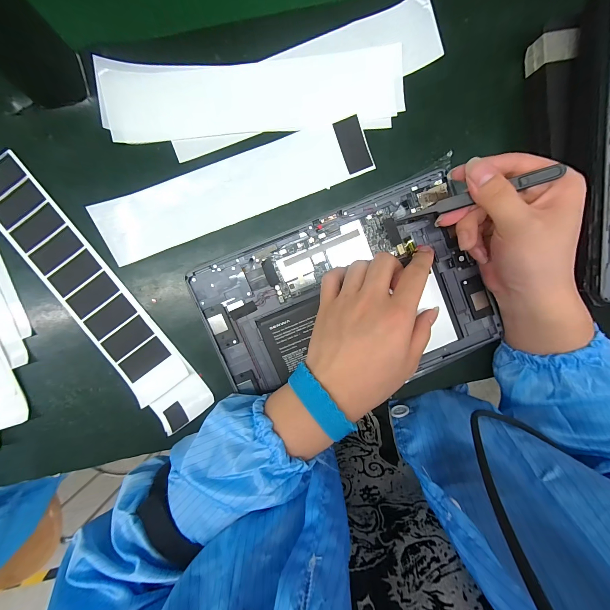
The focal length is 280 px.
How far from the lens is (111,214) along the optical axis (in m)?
0.26

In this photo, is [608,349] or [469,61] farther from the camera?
[469,61]

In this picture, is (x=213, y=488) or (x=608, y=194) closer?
(x=213, y=488)

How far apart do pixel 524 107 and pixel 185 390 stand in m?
0.44

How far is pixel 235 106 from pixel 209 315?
7.88 inches

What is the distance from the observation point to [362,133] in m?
0.27

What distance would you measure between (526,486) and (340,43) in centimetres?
39.0

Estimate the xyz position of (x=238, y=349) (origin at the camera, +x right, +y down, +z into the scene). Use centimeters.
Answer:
(-6.2, 4.1, 25.7)

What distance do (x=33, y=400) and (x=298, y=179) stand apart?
349mm

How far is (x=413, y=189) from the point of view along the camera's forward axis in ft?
0.83

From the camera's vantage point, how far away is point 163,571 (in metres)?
0.20

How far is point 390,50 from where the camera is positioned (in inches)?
10.15

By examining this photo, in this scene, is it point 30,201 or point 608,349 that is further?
point 30,201

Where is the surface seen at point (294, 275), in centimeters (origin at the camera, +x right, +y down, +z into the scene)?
(-0.9, -2.7, 25.2)

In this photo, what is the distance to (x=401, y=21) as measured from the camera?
0.828 ft

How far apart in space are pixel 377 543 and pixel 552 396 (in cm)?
18.8

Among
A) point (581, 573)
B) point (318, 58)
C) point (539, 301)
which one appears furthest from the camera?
point (318, 58)

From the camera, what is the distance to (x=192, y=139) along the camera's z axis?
10.45 inches

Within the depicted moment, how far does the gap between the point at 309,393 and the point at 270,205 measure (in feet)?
0.60

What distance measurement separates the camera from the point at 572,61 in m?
0.25

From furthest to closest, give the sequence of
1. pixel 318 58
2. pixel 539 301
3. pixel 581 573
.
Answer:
pixel 318 58 → pixel 539 301 → pixel 581 573

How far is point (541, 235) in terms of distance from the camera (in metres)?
0.19

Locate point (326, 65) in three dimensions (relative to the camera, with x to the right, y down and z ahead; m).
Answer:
(0.020, -0.226, 0.259)
